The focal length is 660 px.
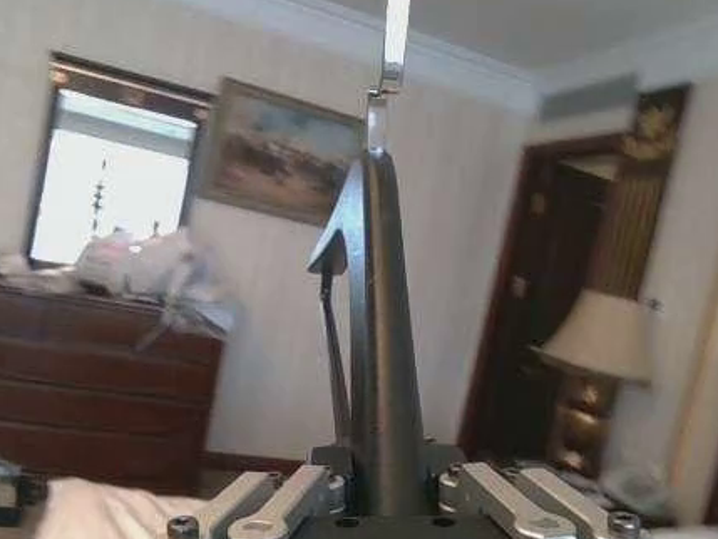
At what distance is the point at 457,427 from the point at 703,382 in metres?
1.754

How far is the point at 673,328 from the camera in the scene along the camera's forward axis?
8.667 ft

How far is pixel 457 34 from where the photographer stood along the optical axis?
351.6 cm

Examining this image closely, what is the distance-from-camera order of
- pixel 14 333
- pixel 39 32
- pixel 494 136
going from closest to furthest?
pixel 14 333
pixel 39 32
pixel 494 136

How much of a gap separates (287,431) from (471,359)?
1188mm

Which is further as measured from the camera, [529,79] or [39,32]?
[529,79]

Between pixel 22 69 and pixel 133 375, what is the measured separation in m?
1.499

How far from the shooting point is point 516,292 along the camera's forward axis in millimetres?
3878

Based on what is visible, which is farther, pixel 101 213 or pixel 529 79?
pixel 529 79

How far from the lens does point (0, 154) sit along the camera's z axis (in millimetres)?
3024

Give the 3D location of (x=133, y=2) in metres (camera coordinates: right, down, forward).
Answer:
(-1.072, -1.264, 3.172)

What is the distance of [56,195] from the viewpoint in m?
3.068

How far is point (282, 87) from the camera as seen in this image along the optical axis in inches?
135.74

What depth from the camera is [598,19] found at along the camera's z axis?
3.004m

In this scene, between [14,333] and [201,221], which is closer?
[14,333]

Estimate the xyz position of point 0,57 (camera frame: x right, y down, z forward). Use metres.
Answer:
(-1.622, -0.958, 2.998)

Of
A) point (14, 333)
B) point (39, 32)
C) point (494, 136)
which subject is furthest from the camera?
point (494, 136)

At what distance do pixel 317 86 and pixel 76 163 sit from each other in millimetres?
1270

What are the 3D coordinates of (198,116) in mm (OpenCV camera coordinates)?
(-786, -748, 3262)

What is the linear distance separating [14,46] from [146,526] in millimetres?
2543

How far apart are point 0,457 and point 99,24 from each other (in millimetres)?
2010

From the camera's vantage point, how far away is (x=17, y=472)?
266.8cm

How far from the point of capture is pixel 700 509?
2.341 m
